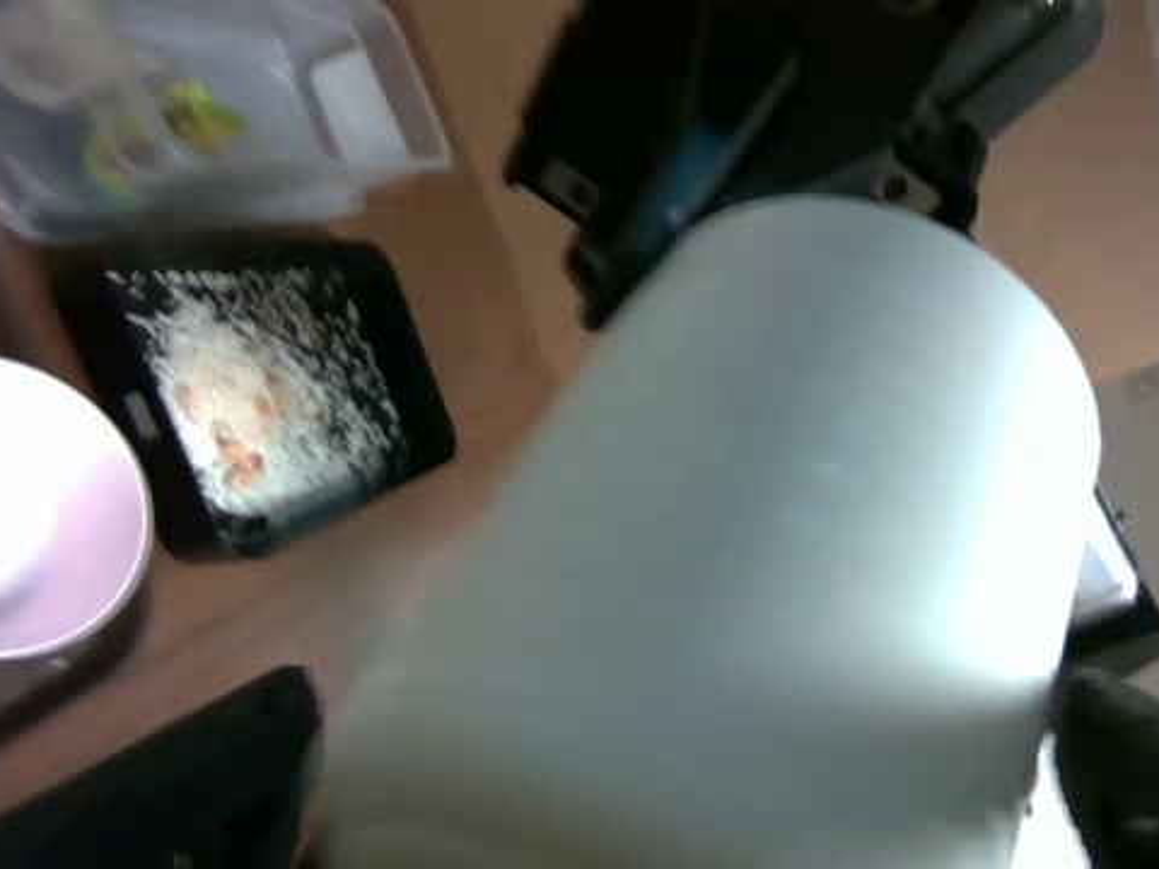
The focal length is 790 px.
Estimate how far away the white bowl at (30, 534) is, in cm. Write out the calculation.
Physical span ~ 11.8 cm
Opposite edges: (27, 368), (27, 655)
Span in pixels = 655 - 368 = 287 px
Depth = focal length * physical span / span in pixels = 790 * 11.8 / 287 = 32.5 cm
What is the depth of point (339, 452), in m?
0.566
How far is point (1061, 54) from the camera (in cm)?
23.5
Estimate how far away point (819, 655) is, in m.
0.075
